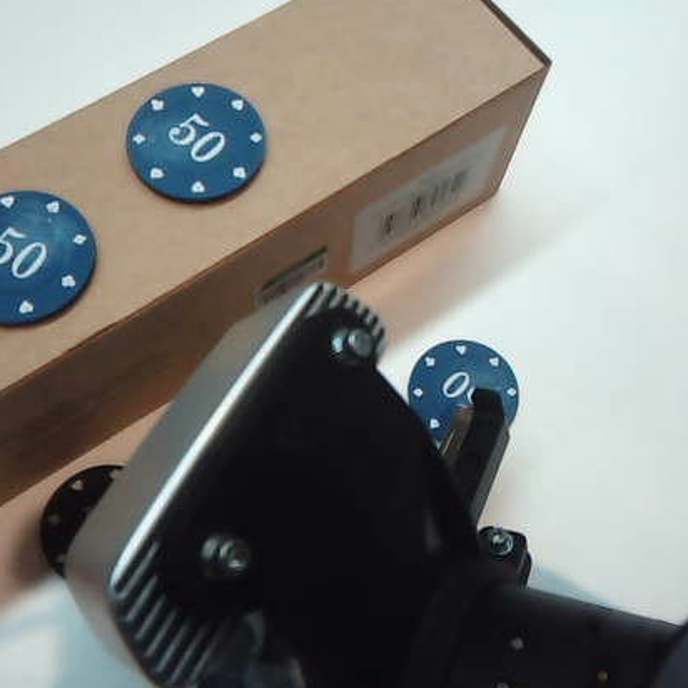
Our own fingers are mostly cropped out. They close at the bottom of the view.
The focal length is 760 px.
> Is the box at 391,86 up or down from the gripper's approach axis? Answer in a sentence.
In the gripper frame, pointing straight at the box at 391,86 requires the gripper to move up.
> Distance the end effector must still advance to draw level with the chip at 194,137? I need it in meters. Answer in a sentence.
Along the tool axis, the chip at 194,137 sits beyond the tool tip by 0.153 m.
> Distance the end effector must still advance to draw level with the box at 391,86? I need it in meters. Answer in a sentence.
Along the tool axis, the box at 391,86 sits beyond the tool tip by 0.174 m.
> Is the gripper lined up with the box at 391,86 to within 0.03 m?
No.
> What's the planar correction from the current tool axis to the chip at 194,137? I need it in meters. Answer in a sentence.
The in-plane displacement from the gripper axis to the chip at 194,137 amounts to 0.030 m left and 0.031 m up.
